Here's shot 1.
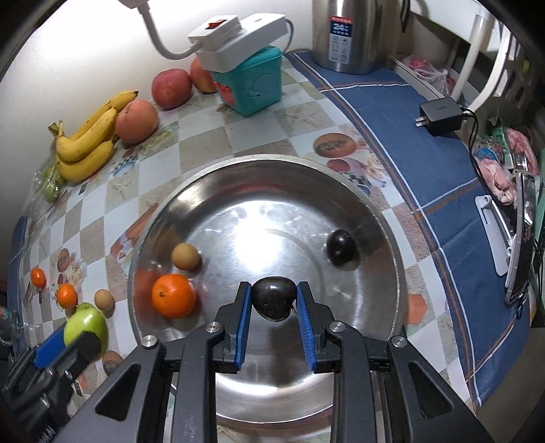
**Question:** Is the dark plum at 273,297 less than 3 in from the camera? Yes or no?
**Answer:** no

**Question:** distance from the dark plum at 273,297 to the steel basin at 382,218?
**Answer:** 4.2 in

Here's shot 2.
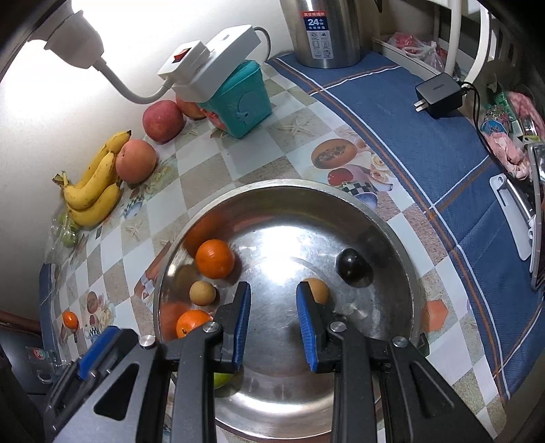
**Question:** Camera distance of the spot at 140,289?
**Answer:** 8.9 in

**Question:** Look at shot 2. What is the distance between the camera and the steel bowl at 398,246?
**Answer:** 5.3 in

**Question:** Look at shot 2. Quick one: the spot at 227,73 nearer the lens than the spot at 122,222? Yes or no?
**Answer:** yes

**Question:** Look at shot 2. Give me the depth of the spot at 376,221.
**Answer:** 5.7 in

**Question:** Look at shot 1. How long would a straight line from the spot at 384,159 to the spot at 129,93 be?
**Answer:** 16.0 in

